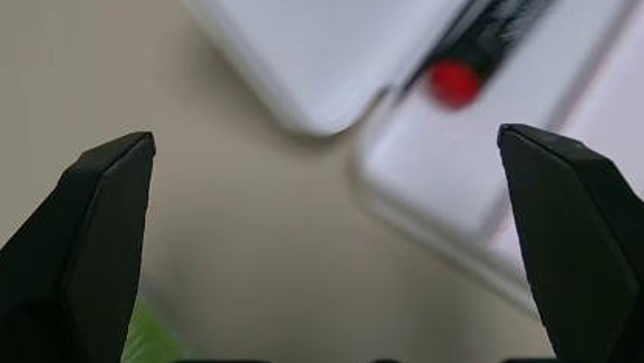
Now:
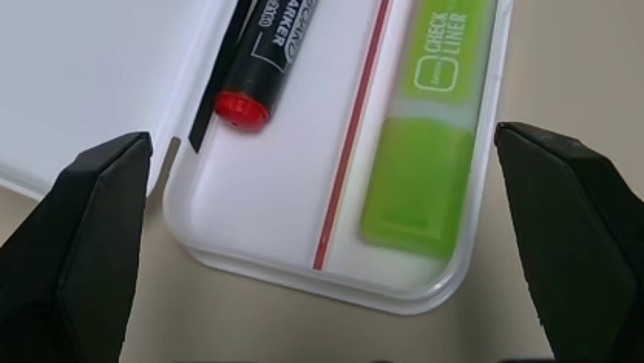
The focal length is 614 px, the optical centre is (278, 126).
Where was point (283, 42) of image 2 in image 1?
[507, 39]
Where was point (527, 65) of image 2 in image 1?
out of view
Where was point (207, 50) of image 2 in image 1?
[435, 18]
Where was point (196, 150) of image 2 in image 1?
[396, 103]
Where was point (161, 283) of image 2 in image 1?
[326, 206]
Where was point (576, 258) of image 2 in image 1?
on the gripper
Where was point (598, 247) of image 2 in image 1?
on the gripper
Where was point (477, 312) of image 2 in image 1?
hidden
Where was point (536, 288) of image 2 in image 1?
on the gripper
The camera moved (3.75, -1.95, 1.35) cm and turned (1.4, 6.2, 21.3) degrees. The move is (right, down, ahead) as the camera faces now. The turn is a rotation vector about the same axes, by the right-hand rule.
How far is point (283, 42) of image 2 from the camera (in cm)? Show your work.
Match in image 1: (507, 39)
Lens distortion: small
With the camera's turn undone = (507, 39) rotated by (-1.4, -6.2, -21.3) degrees = (392, -6)
Parallax in x = 392 - 283 = 109 px
Pixels from centre = 392 - 278 = 114 px
Depth = (focal length * move right - pixels from centre * move ahead) / parallax = (614 * 3.75 - 114 * 1.35) / 109 = (2302.5 - 153.9) / 109 = 2148.6 / 109 = 19.7 cm
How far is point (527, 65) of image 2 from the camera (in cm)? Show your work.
Match in image 1: out of view, so can't triangulate
Estimated depth ~ 18.7 cm
